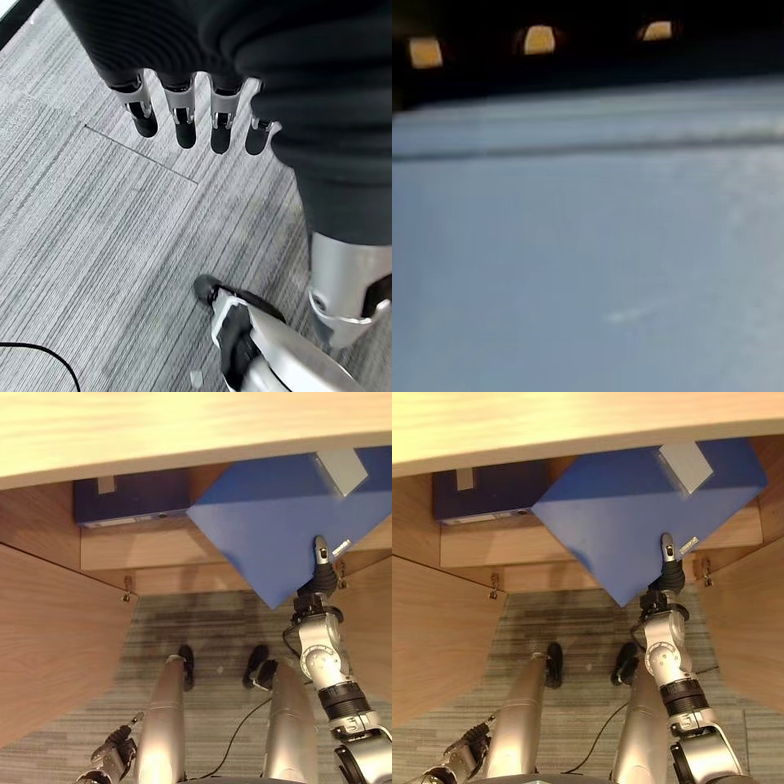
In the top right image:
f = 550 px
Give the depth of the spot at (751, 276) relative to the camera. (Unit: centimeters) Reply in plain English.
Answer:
The spot at (751, 276) appears at a camera distance of 6.8 cm.
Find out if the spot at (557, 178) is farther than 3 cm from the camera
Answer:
yes
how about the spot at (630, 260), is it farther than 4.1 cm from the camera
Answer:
yes
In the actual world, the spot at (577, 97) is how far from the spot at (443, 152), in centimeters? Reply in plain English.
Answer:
distance from the spot at (577, 97) to the spot at (443, 152) is roughly 1.8 cm
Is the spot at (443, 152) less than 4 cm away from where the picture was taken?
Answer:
no
